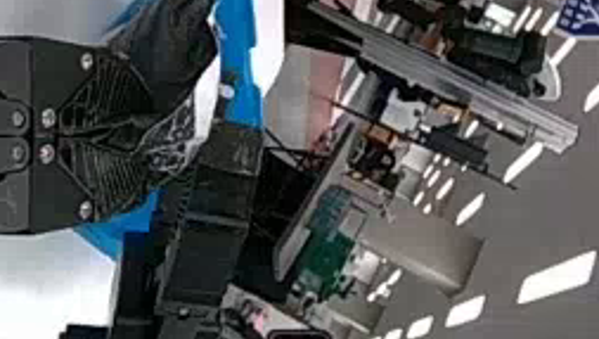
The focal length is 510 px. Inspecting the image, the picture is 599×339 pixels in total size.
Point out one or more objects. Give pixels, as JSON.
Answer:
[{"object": "black packet", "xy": [171, 29]}]

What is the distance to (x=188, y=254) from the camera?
24.1cm

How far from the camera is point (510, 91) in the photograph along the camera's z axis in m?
1.873

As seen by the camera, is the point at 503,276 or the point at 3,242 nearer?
the point at 3,242

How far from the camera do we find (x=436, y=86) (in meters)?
1.920

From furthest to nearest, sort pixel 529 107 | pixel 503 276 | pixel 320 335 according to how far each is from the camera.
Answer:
pixel 503 276, pixel 529 107, pixel 320 335

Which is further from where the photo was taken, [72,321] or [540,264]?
[540,264]

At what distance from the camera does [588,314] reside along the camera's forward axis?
3503mm

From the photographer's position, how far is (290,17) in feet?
6.613

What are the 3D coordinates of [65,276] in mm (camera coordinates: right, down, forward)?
(-240, 109, 536)

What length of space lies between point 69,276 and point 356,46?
1630 mm

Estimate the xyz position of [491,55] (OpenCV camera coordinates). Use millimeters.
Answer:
(675, -401, 1762)

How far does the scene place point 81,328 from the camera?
0.321 meters

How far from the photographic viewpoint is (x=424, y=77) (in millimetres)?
1918

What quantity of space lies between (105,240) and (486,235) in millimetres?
7015

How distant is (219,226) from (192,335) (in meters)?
0.068

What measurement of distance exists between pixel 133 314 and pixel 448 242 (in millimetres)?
7122

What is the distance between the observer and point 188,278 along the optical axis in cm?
24.8
